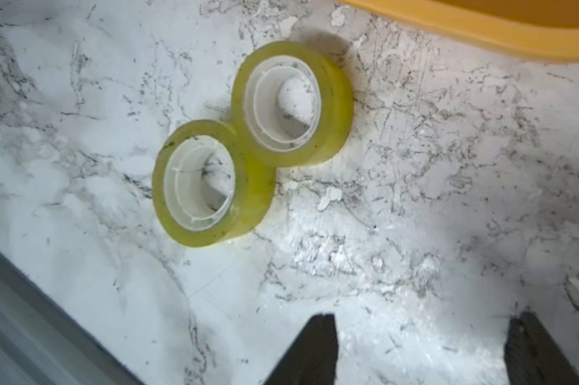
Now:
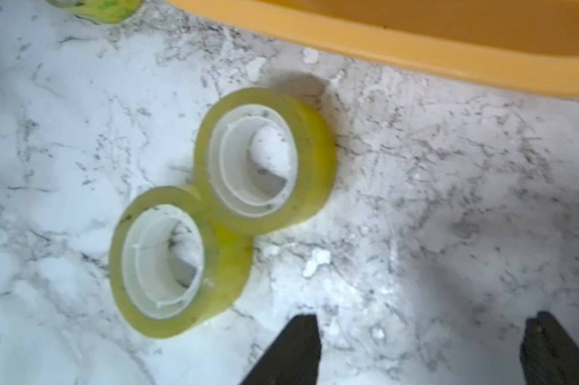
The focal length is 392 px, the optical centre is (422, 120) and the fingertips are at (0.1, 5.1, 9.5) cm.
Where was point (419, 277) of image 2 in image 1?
[417, 217]
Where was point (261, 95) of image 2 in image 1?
[293, 48]
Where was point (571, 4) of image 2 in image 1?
out of view
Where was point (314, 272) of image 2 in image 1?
[326, 206]
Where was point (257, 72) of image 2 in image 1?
[289, 30]
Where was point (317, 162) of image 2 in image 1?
[337, 112]
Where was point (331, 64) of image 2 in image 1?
[355, 28]
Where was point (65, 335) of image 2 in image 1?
[106, 243]
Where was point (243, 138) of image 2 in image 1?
[273, 85]
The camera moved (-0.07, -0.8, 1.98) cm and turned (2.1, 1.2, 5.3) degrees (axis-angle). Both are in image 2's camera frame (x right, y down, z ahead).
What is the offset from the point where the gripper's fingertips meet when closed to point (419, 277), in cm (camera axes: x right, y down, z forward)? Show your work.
In image 1: (417, 217)
Lens distortion: small
With the camera's turn undone = (417, 217) rotated by (-2.1, -1.2, -5.3) degrees = (418, 233)
Disparity in y = 233 − 277 = -44 px
Pixels from centre = 233 − 120 = 113 px
Depth = (focal length × move down − pixels from centre × move ahead) ÷ disparity = (392 × (-0.8) − 113 × 1.98) ÷ (-44) = (-313.6 − 223.74) ÷ (-44) = -537.34 ÷ (-44) = 12.2 cm
Right of the camera ≈ -0.1 cm
Down from the camera ≈ 4.6 cm
From the fingertips = (right, down, depth) − fingertips = (-0.1, 4.6, 12.2) − (0.1, 5.1, 9.5) = (-0.2, -0.5, 2.7) cm
If I closed now, would that point be between the fingertips? no
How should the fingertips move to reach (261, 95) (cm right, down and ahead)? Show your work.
In image 1: (293, 48)
Lens distortion: small, but non-square pixels can throw off triangulation
Depth ≈ 13.4 cm
Right of the camera = (x − centre x) × depth ÷ focal length = (261 − 422) × 13.4 ÷ 392 = -5.5 cm
Down from the camera = (y − centre y) × depth ÷ focal length = (95 − 120) × 13.4 ÷ 392 = -0.9 cm
From the fingertips = (right, down, depth) − fingertips = (-5.5, -0.9, 13.4) − (0.1, 5.1, 9.5) = (-5.6, -6.0, 3.9) cm
If I closed now, would that point be between the fingertips? no
